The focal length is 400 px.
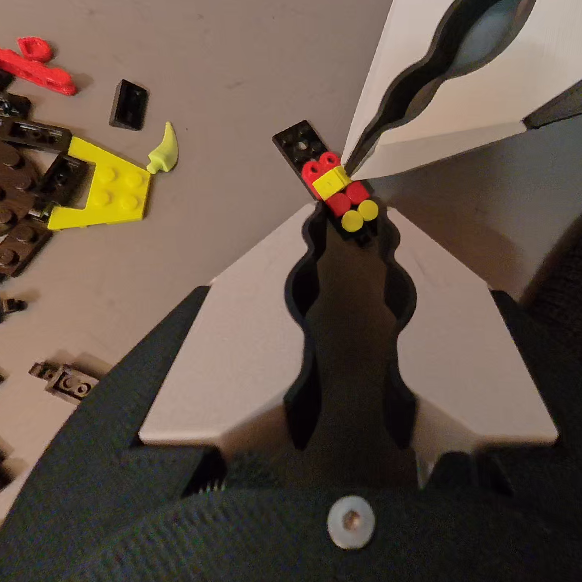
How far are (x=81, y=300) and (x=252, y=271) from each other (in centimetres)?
6.3

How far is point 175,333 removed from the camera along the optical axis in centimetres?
8.9

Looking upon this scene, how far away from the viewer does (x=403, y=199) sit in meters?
0.160

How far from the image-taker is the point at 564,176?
0.581ft

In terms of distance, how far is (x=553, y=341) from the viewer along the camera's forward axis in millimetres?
75

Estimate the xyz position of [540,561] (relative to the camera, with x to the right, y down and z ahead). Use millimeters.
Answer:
(30, 31, 46)

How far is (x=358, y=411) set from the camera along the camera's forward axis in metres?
0.146

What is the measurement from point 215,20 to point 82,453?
157 millimetres

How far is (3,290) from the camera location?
0.437 ft

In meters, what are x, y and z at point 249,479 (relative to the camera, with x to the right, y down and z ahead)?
(-0.005, 0.026, 0.063)

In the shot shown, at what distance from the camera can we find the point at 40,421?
13.1 centimetres

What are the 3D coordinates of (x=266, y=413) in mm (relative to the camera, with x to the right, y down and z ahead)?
(-3, 20, 71)

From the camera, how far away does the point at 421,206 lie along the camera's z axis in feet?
0.528

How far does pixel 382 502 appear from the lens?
5.4 cm
